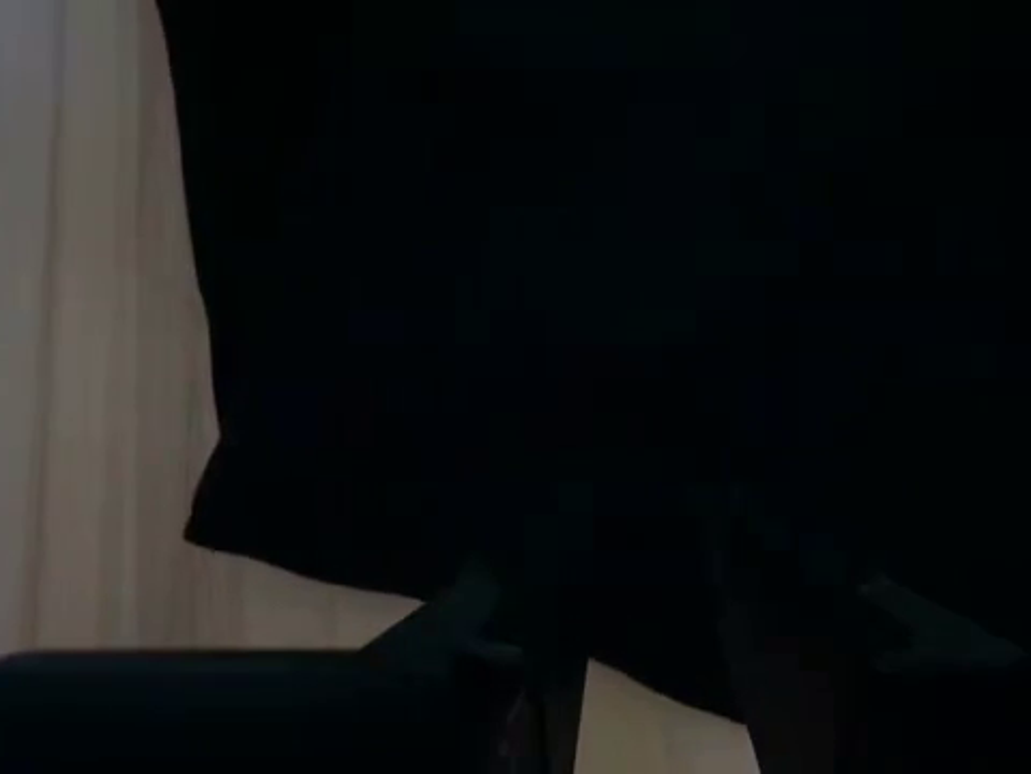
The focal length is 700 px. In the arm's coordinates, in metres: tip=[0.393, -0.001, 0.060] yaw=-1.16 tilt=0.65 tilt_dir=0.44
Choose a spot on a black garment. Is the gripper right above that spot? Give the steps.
Black garment: pixel (662, 261)
Spot straight below the gripper: (651, 542)
Offset right in the image ≈ 0.004 m
Offset up in the image ≈ 0.065 m
Image right, in the arm's axes = (cos(yaw), sin(yaw)) = (cos(-1.16), sin(-1.16)) = (0.399, -0.917)
Image up, in the arm's axes = (-sin(yaw), cos(yaw)) = (0.917, 0.399)
Move = offset right * image right + offset up * image up = 0.004 * (0.399, -0.917) + 0.065 * (0.917, 0.399) = (0.061, 0.022) m
Goal = tip + move = (0.393, -0.001) + (0.061, 0.022) = (0.454, 0.021) m
Distance to move = sqrt(0.061^2 + 0.022^2) = 0.065 m
Lined up (within 0.02 m)? 0.065 >= 0.02, so no
